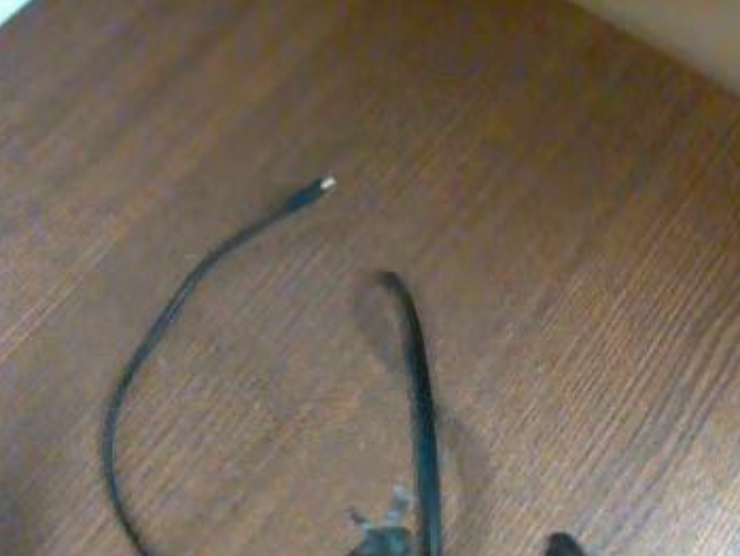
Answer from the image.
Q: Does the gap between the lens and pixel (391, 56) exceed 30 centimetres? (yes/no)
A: yes
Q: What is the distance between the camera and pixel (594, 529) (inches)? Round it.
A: 11 inches.
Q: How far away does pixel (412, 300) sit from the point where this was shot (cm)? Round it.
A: That's 33 centimetres.
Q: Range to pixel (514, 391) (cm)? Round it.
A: I'd estimate 30 centimetres.
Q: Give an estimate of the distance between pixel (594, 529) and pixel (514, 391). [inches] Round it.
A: That's roughly 3 inches.
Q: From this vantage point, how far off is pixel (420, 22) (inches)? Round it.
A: 15 inches, roughly.
